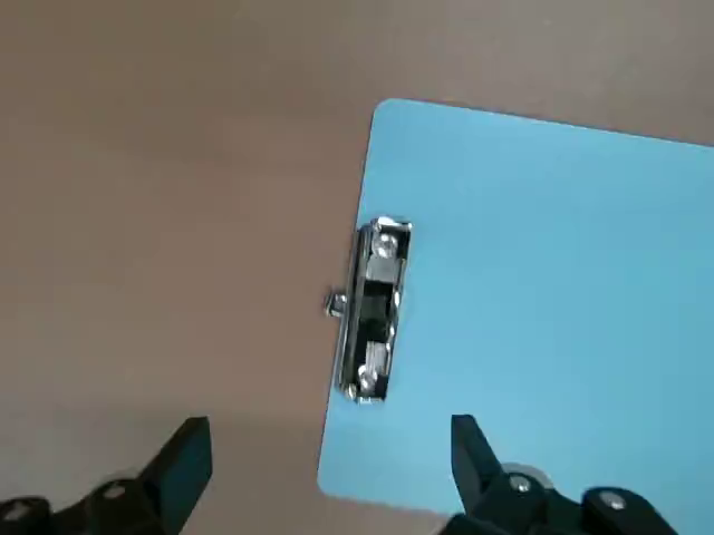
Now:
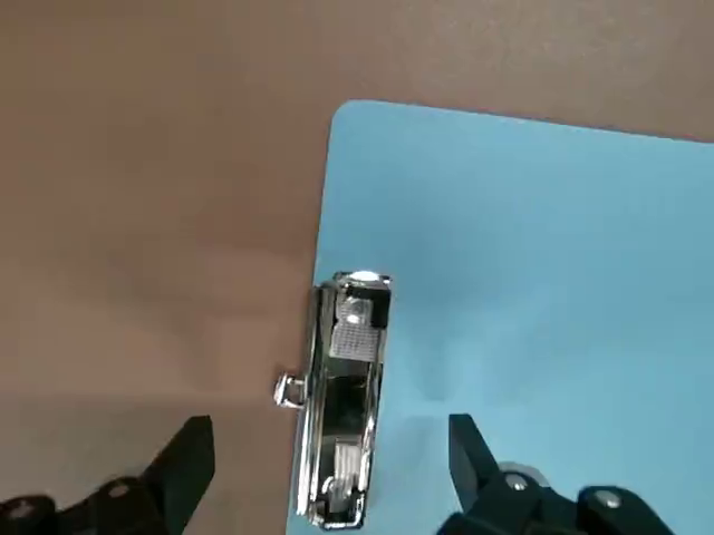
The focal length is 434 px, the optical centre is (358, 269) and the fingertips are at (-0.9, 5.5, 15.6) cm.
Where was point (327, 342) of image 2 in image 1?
[364, 268]
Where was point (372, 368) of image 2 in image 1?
[394, 288]
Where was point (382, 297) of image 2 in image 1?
[404, 236]
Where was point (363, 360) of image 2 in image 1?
[388, 282]
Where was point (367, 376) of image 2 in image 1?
[391, 294]
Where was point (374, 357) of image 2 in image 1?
[396, 279]
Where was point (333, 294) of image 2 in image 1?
[369, 234]
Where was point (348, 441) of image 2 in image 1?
[376, 340]
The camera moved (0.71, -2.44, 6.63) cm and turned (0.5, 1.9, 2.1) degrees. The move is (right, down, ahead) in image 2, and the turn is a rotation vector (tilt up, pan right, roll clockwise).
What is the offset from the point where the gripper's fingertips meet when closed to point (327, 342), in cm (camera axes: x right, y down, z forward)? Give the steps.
Same point in image 1: (364, 268)
Lens distortion: small
With the camera's turn undone = (364, 268) rotated by (-0.5, -1.9, -2.1) degrees = (350, 272)
Shift in y = 272 − 342 = -70 px
Pixels from centre = 272 − 269 = 3 px
Depth = (focal length × move down − pixels from centre × move ahead) / shift = (434 × (-2.44) − 3 × 6.63) / (-70) = (-1058.96 − 19.89) / (-70) = -1078.85 / (-70) = 15.4 cm
Right of the camera = (x − centre x) × depth / focal length = (327 − 358) × 15.4 / 434 = -1.1 cm
Down from the camera = (y − centre y) × depth / focal length = (342 − 269) × 15.4 / 434 = 2.6 cm
Offset = (right, down, depth) − fingertips = (-1.1, 2.6, 15.4) − (-0.9, 5.5, 15.6) = (-0.2, -2.9, -0.2) cm
Between the fingers? no
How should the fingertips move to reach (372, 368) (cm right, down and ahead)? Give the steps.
Same point in image 1: (394, 288)
Lens distortion: small
With the camera's turn undone = (394, 288) rotated by (-0.5, -1.9, -2.1) degrees = (380, 291)
Shift in y = 291 − 368 = -77 px
Pixels from centre = 291 − 269 = 22 px
Depth = (focal length × move down − pixels from centre × move ahead) / shift = (434 × (-2.44) − 22 × 6.63) / (-77) = (-1058.96 − 145.86) / (-77) = -1204.82 / (-77) = 15.6 cm
Right of the camera = (x − centre x) × depth / focal length = (372 − 358) × 15.6 / 434 = 0.5 cm
Down from the camera = (y − centre y) × depth / focal length = (368 − 269) × 15.6 / 434 = 3.6 cm
Offset = (right, down, depth) − fingertips = (0.5, 3.6, 15.6) − (-0.9, 5.5, 15.6) = (1.4, -1.9, 0.0) cm
Between the fingers? no
